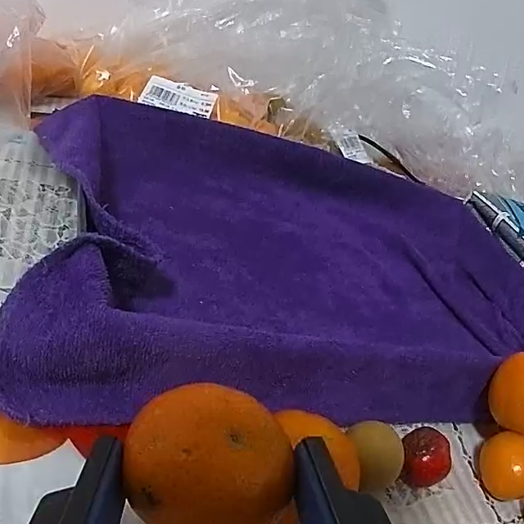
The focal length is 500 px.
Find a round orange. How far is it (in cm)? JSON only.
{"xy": [205, 461], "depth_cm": 10.2}
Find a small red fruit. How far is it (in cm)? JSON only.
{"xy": [428, 461], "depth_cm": 17.9}
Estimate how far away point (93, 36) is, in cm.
36.8
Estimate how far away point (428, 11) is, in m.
0.441
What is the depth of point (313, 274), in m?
0.276
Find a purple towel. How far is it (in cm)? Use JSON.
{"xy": [296, 276], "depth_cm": 26.8}
